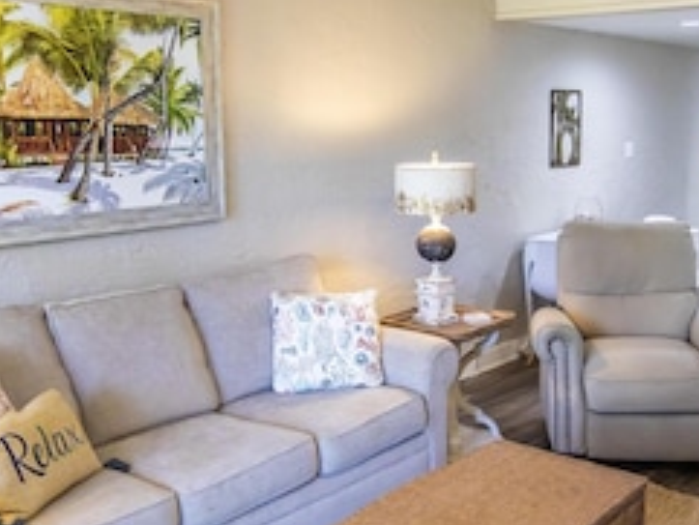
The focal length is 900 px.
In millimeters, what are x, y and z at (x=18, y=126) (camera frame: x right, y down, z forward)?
(-1096, -452, 3108)

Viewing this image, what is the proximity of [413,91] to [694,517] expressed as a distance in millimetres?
2517

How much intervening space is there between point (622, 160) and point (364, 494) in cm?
423

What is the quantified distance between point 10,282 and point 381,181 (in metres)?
1.97

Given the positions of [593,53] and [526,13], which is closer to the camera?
[526,13]

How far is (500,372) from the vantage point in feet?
17.1

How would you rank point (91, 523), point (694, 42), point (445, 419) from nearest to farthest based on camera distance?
point (91, 523) < point (445, 419) < point (694, 42)

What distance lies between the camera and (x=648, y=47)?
6723 millimetres

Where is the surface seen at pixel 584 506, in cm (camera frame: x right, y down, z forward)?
(61, 63, 225)

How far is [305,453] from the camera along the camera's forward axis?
2.94m

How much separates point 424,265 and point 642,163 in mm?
2854

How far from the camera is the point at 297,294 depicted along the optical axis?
12.1 ft

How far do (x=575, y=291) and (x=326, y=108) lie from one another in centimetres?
147

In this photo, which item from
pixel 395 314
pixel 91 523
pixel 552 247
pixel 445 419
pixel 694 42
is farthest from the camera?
pixel 694 42

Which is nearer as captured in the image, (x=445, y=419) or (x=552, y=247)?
(x=445, y=419)

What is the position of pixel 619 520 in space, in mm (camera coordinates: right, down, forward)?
(707, 674, 2272)

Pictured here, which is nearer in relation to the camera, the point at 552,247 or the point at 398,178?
the point at 398,178

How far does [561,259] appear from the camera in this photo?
14.1ft

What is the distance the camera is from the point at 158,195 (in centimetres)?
354

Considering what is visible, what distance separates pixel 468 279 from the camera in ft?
16.9

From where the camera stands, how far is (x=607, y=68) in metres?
6.28

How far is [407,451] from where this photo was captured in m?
3.36

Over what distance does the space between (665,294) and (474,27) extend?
1869mm
